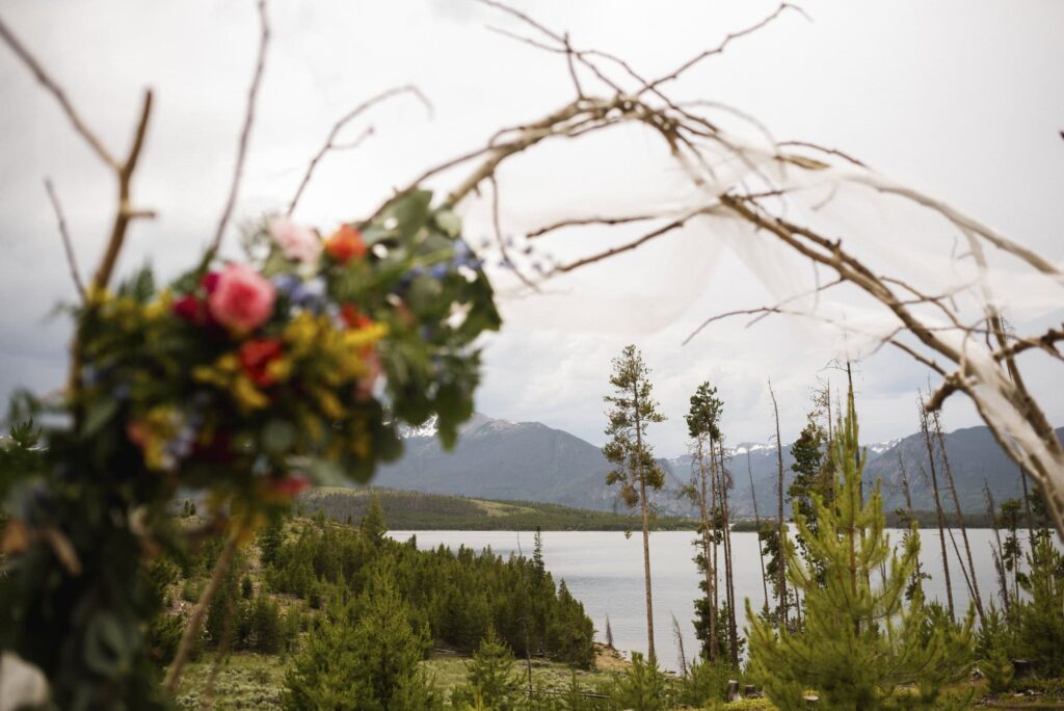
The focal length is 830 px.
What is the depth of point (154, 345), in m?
0.948
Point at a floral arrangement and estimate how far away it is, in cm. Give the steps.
Position in the image: (290, 353)
Edge pixels: (85, 417), (490, 293)
Span in pixels = sqrt((490 - 85)^2 + (417 - 293)^2) = 424 px
Real span ≈ 49.5 cm
Depth = focal length * real span / span in pixels = 830 * 49.5 / 424 = 96.9 cm
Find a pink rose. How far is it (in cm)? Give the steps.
Position in the image: (241, 298)
Edge pixels: (239, 264), (244, 332)
Span in pixels = sqrt((244 - 239)^2 + (332 - 264)^2) = 68 px
Real span ≈ 7.8 cm
Depth = focal length * real span / span in pixels = 830 * 7.8 / 68 = 95.2 cm
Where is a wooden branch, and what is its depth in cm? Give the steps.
Position in the image: (123, 203)
Edge pixels: (95, 294), (150, 89)
Span in pixels = sqrt((150 - 95)^2 + (294 - 89)^2) = 212 px
Real span ≈ 24.2 cm
Depth = focal length * real span / span in pixels = 830 * 24.2 / 212 = 94.7 cm
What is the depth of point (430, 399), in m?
1.015
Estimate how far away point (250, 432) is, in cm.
96.2
